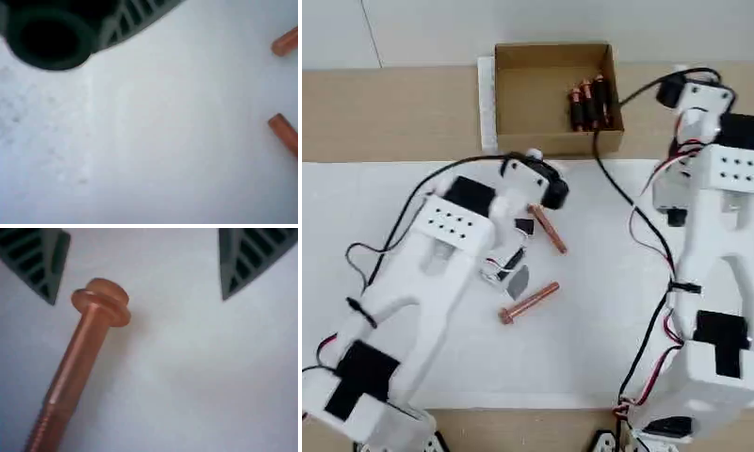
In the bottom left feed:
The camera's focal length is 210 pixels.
The surface at <147, 384> — depth? A rough figure will do.
approx. 20 cm

How far away does the surface at <27, 383> sit from the point where this was shot? A rough figure will do.
approx. 21 cm

In this picture, how far from the camera is the surface at <146, 372>? A rough figure will do.
approx. 20 cm

By how much does the camera's distance to the surface at <144, 381> exceed its distance to the surface at <145, 237>? A rough figure will do.
approx. 5 cm

What depth would a depth sensor at the camera report for the surface at <129, 391>? A rough figure will do.
approx. 21 cm

How far is the surface at <122, 415> from me, looking through this camera? A rough figure will do.
approx. 22 cm

distance the surface at <129, 391> and the surface at <147, 384>
A rough figure will do.
approx. 2 cm

I'd like to know the distance between the surface at <146, 372> and the surface at <122, 415>. A rough figure will do.
approx. 6 cm

